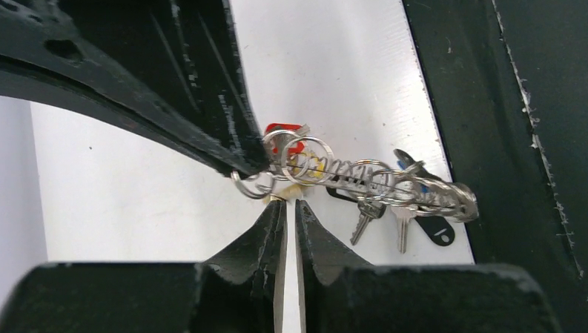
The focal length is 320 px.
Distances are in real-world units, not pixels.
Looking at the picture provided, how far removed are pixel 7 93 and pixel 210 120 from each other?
0.067 metres

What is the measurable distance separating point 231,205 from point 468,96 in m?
0.269

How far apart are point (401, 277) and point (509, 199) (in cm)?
26.0

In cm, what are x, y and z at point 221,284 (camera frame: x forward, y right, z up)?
(4.1, -0.9, -1.5)

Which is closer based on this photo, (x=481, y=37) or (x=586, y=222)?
(x=586, y=222)

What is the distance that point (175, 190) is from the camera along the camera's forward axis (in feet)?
1.419

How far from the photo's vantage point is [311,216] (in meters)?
0.119

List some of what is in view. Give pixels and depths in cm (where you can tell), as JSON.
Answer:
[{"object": "keyring", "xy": [368, 181]}, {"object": "black tag", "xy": [437, 230], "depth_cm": 26.8}]

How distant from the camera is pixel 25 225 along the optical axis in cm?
57.3

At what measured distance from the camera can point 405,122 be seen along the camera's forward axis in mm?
280

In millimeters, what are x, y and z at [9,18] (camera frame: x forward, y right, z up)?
(79, -70, 37)

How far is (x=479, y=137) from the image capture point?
9.93 inches

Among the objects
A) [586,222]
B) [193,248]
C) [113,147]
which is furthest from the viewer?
[113,147]

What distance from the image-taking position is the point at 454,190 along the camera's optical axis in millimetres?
166

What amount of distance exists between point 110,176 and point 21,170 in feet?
0.733

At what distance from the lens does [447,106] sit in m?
0.263

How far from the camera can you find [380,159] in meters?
0.292

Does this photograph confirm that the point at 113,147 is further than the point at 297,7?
Yes
